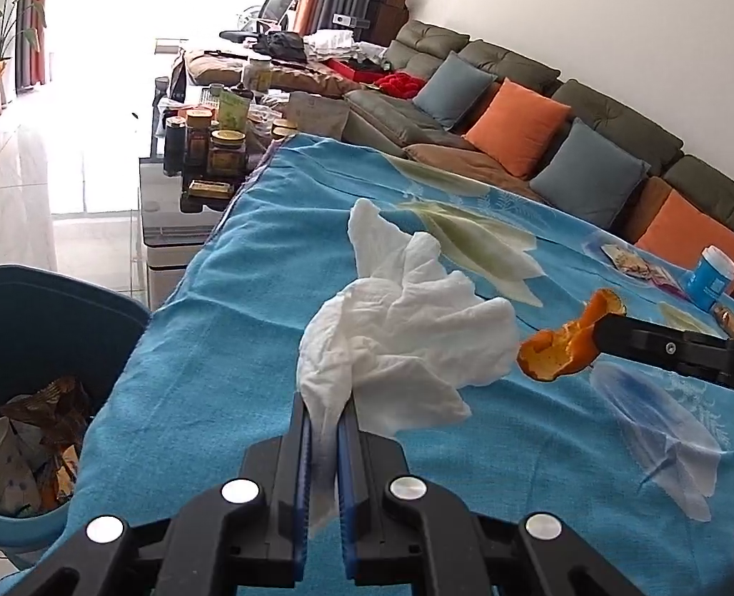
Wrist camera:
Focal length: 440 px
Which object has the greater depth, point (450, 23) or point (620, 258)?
point (450, 23)

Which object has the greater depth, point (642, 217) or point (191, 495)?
point (642, 217)

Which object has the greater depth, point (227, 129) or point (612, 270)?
point (227, 129)

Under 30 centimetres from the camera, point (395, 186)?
no

